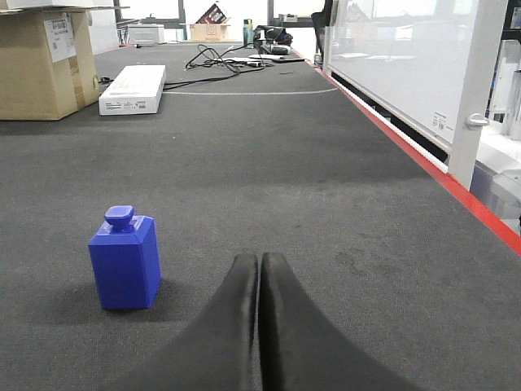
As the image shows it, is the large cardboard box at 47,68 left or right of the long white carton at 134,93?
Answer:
Left
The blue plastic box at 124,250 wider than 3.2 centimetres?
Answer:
Yes
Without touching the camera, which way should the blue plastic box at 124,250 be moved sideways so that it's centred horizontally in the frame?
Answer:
Right
